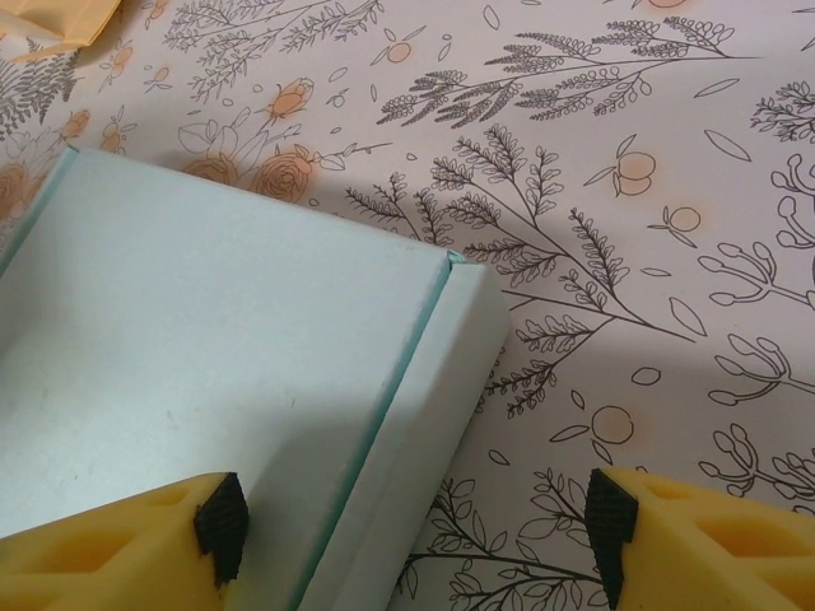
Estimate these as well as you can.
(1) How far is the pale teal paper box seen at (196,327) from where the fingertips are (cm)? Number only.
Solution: 6.5
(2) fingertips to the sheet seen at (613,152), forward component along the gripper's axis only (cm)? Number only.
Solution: 7.3
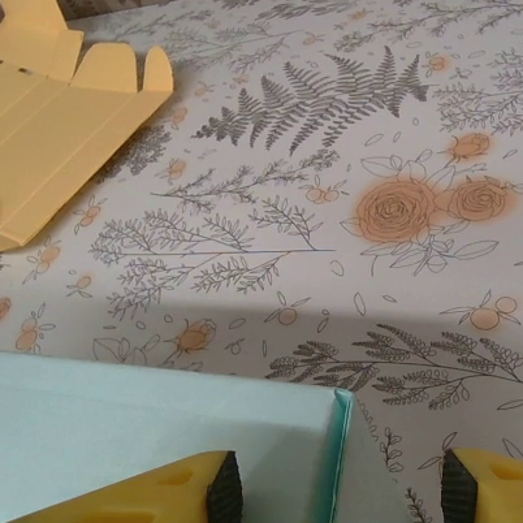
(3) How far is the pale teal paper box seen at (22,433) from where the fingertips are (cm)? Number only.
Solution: 7.5
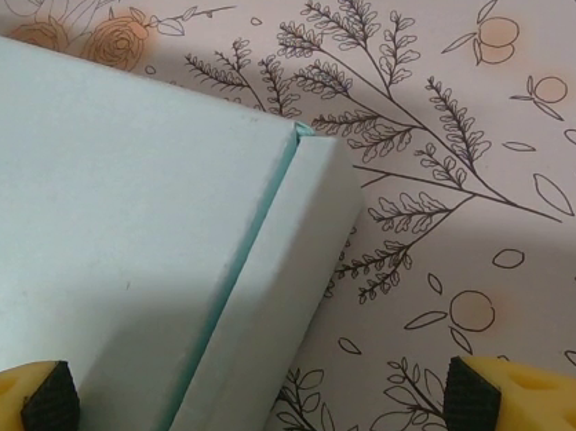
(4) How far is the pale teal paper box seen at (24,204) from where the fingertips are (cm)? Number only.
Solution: 6.5
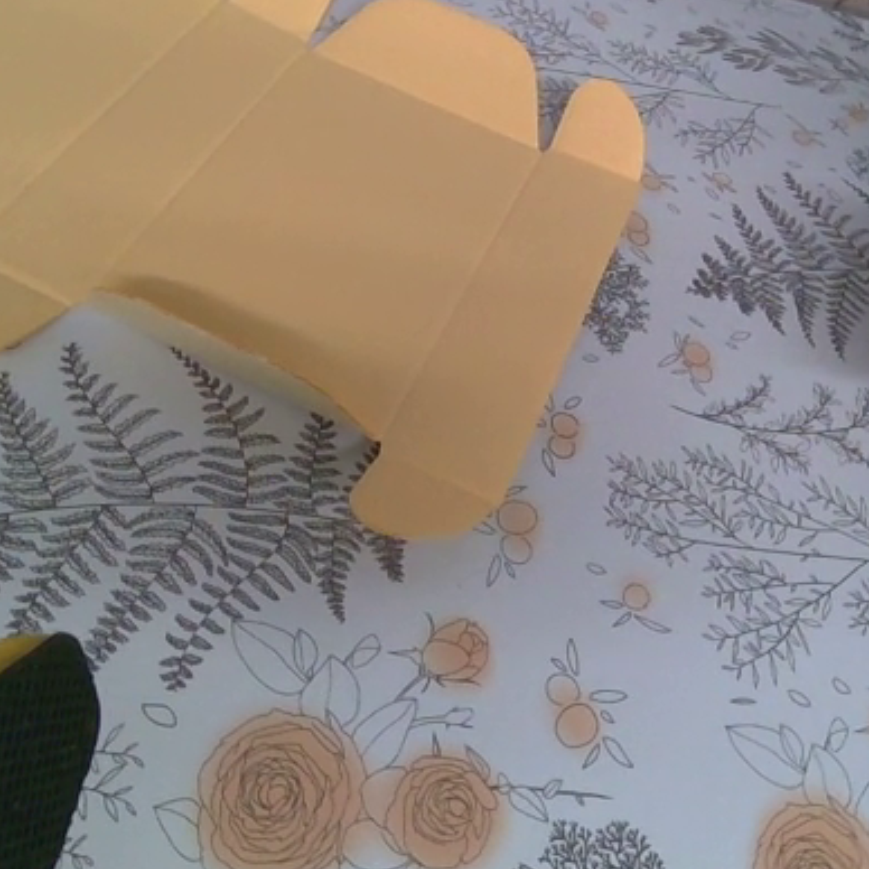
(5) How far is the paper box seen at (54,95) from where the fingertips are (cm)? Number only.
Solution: 28.4
